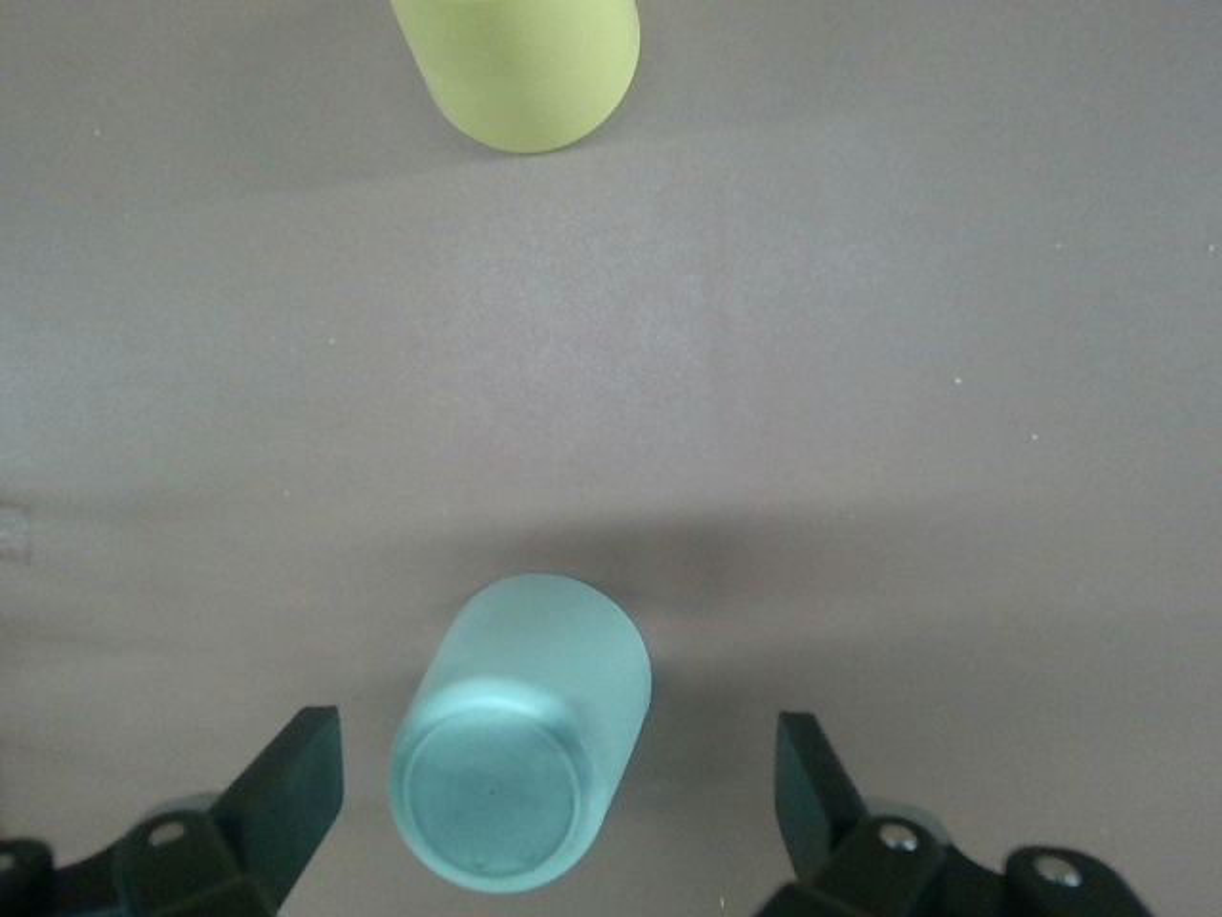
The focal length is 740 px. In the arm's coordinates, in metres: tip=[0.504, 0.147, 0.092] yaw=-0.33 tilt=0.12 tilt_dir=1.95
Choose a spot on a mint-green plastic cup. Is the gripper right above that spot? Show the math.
Mint-green plastic cup: at (522, 725)
Going straight down, the gripper lands at: (572, 714)
Offset right in the picture ≈ -0.010 m
Offset up in the picture ≈ 0.000 m
Picture right, in the arm's axes = (cos(yaw), sin(yaw)) = (cos(-0.33), sin(-0.33)) = (0.946, -0.324)
Picture up, in the arm's axes = (-sin(yaw), cos(yaw)) = (0.324, 0.946)
Move = offset right × picture right + offset up × picture up = -0.010 × (0.946, -0.324) + 0.000 × (0.324, 0.946) = (-0.009, 0.003) m
Goal = tip + move = (0.504, 0.147) + (-0.009, 0.003) = (0.495, 0.150) m
Length of the move = √((-0.009)² + 0.003²) = 0.009 m
Lined up (within 0.02 m)? 0.009 < 0.02, so yes
